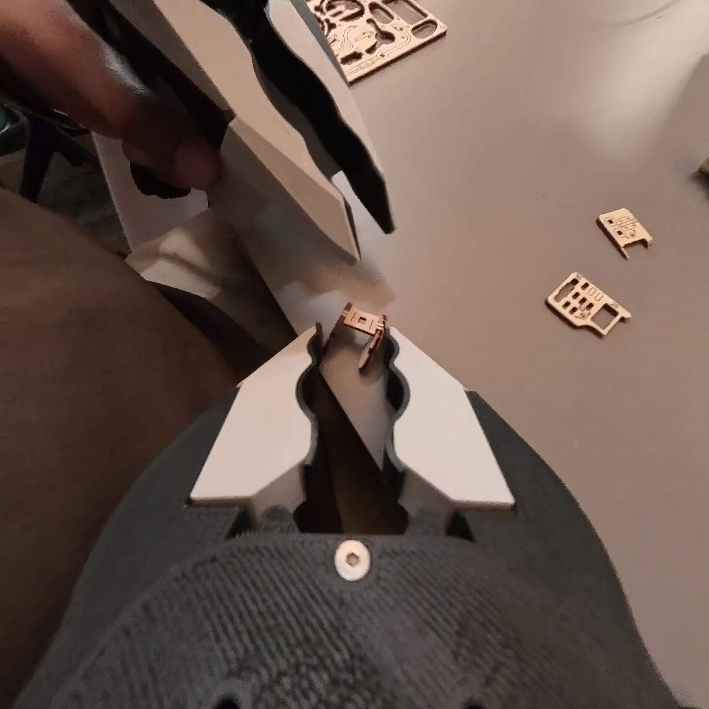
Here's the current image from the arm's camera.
Tell me the distance from the camera to the table at (537, 153). Tell me briefly.
Approximately 20.7 centimetres.

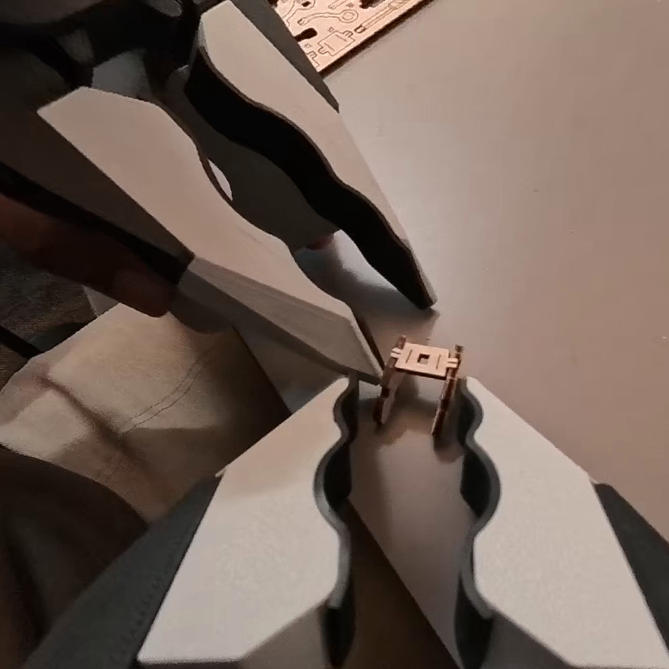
Tell me the distance from the camera to the grey table at (650, 151). Tell me briefly.
Approximately 19.3 centimetres.

